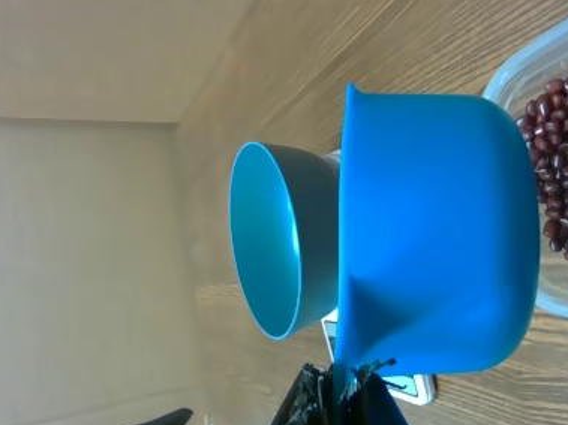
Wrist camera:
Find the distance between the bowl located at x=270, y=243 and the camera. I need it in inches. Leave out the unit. 19.5
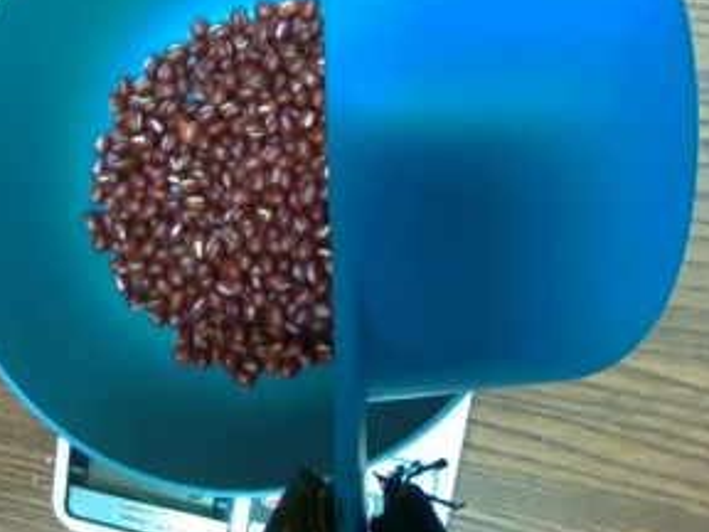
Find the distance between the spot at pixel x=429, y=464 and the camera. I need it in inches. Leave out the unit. 11.5
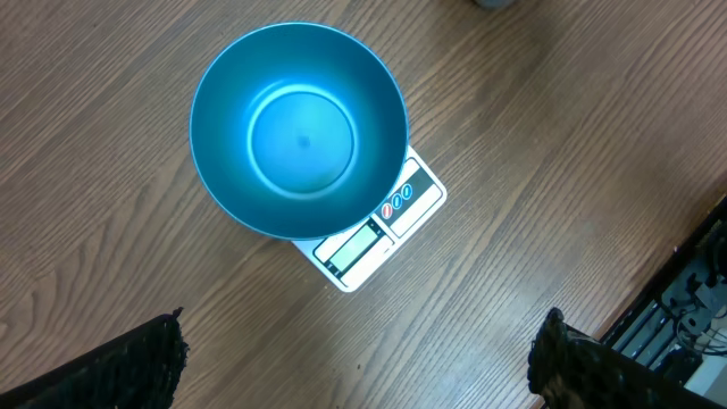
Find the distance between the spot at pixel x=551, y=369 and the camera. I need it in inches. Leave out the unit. 3.6
